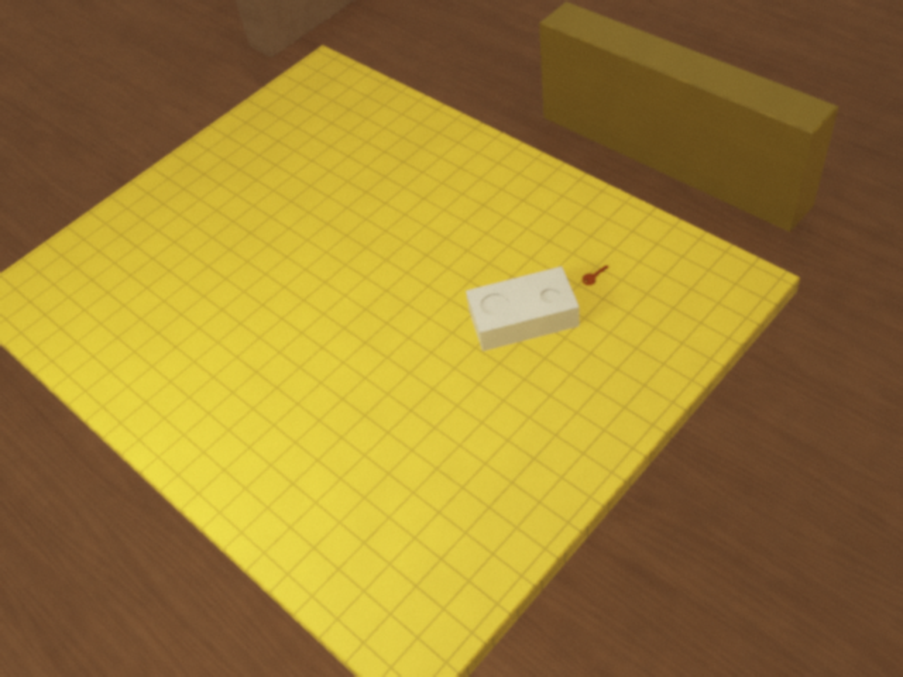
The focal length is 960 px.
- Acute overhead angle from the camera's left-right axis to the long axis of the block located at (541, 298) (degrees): 13°
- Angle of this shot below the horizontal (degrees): 51°
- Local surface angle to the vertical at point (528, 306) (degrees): 90°
